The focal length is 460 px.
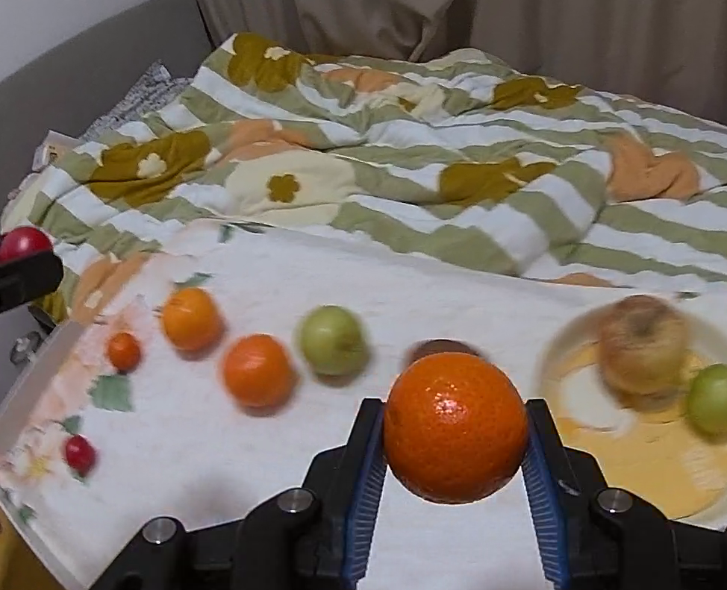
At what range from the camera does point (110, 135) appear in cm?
105.0

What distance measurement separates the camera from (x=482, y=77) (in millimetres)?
1113

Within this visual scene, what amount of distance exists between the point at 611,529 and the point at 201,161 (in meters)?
1.134

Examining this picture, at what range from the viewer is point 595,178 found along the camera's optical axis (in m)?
0.729

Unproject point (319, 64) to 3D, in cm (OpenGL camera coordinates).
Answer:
(-16.1, 71.0, -129.8)

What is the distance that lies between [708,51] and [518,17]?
59.0 centimetres

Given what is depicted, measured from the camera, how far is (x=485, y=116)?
1.034 m

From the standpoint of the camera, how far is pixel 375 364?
36.9 cm

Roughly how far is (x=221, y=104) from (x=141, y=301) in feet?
2.808

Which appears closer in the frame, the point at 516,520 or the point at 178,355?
the point at 516,520

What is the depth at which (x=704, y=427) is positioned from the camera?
9.77 inches

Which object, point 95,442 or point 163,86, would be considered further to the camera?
point 163,86

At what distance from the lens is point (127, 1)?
122.2 cm

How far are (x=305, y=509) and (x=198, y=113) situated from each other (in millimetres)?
1266

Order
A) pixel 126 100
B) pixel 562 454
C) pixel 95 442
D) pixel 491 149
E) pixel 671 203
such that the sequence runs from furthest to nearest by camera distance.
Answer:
pixel 126 100, pixel 491 149, pixel 671 203, pixel 95 442, pixel 562 454

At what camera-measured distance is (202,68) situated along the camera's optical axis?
1.140 m

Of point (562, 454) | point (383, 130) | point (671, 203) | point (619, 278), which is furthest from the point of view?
point (383, 130)

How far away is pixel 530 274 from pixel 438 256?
14.5cm

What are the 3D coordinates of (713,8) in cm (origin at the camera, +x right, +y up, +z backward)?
(91.2, 81.9, -79.8)

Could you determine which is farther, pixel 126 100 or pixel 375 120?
pixel 126 100

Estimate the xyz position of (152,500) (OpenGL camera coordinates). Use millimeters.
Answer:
(-175, -159, -313)

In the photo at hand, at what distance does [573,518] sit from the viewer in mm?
67

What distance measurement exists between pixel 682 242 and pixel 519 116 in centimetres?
51.7
